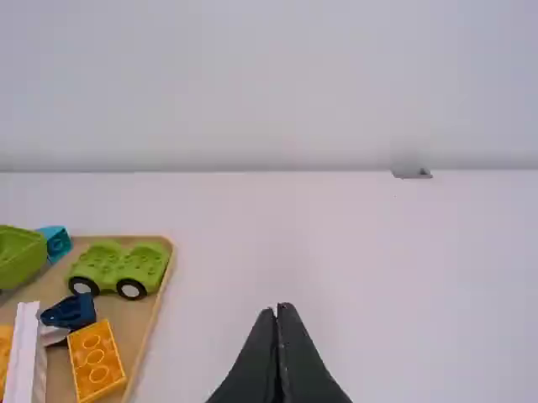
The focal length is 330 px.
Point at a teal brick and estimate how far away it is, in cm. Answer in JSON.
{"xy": [55, 243], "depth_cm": 36.7}
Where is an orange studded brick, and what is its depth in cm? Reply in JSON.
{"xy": [97, 361], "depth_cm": 24.9}
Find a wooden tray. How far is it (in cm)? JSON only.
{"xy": [126, 311], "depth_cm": 31.5}
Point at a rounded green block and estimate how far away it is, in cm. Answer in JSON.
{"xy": [21, 255], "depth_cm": 31.9}
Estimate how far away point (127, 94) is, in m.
0.52
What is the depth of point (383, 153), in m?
0.59
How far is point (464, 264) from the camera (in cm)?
37.8
